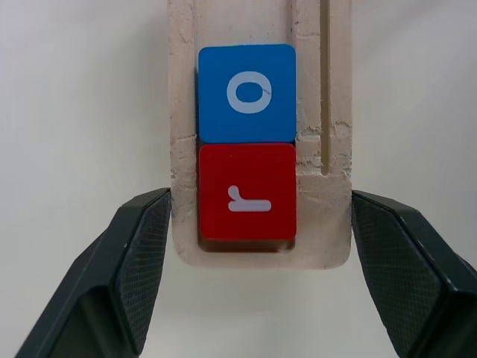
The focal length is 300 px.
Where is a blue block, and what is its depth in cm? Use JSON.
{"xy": [247, 82], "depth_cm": 9.2}
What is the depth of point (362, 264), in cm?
9.4
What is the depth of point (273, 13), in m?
0.097
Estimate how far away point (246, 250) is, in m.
0.099
